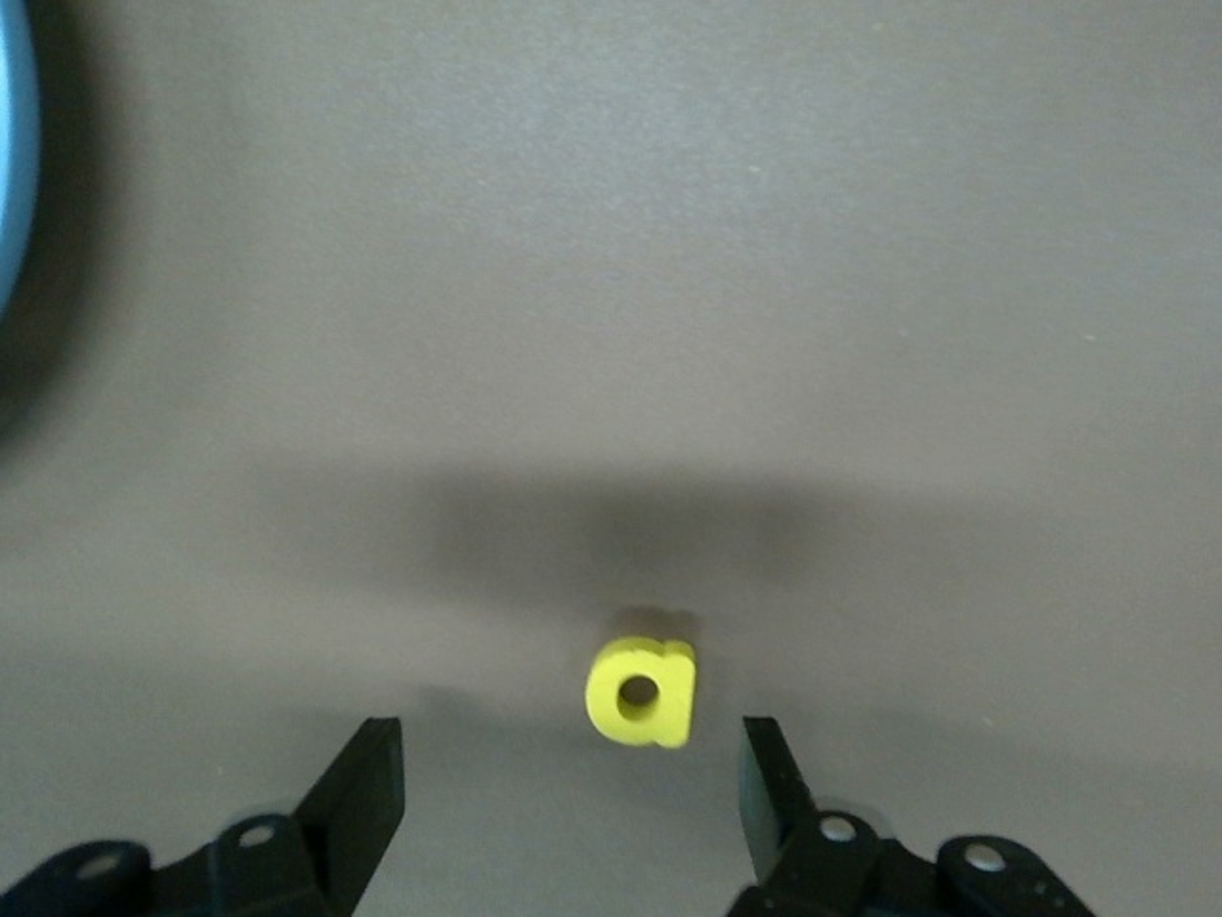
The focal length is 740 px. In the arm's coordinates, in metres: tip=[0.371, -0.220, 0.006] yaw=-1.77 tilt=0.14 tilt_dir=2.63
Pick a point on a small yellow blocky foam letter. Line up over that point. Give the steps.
Small yellow blocky foam letter: at (642, 679)
Going straight down, the gripper lands at: (578, 702)
Gap right in the picture: about 0.016 m
Gap up in the picture: about 0.008 m
Picture right, in the arm's axes = (cos(yaw), sin(yaw)) = (cos(-1.77), sin(-1.77)) = (-0.198, -0.980)
Picture up, in the arm's axes = (-sin(yaw), cos(yaw)) = (0.980, -0.198)
Move = gap right * picture right + gap up * picture up = 0.016 * (-0.198, -0.980) + 0.008 * (0.980, -0.198) = (0.005, -0.017) m
New position = tip + move = (0.371, -0.220) + (0.005, -0.017) = (0.376, -0.237) m
Distance to move = sqrt(0.005^2 + (-0.017)^2) = 0.018 m
Lined up before the move (within 0.02 m)? 0.018 < 0.02, so yes
